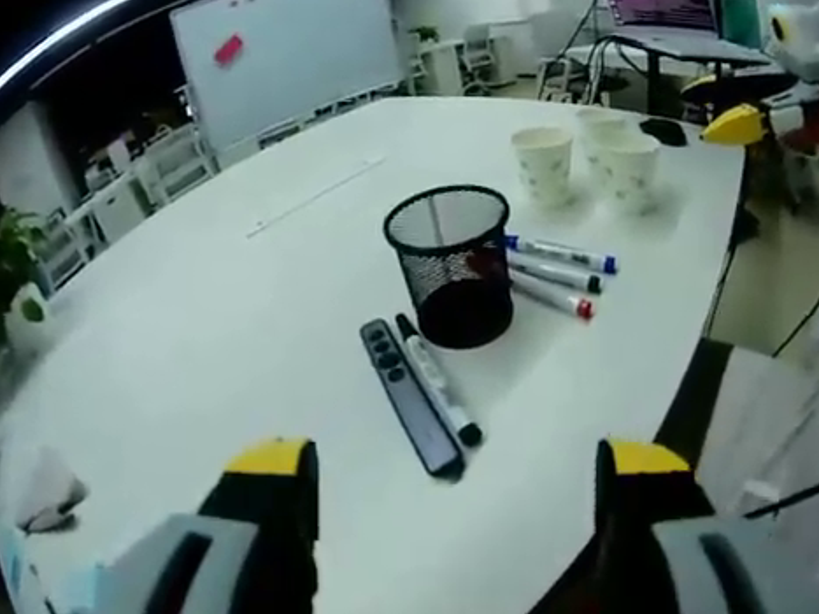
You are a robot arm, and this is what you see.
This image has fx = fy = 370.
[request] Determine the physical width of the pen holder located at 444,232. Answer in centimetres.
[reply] approx. 7.1 centimetres
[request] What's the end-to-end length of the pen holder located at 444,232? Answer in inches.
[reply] approx. 5.0 inches
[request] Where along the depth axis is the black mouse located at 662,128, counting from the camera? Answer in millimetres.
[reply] approx. 560 millimetres
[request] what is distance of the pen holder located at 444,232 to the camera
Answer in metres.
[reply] approx. 0.303 metres
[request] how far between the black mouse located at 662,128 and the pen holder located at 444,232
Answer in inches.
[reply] approx. 20.1 inches
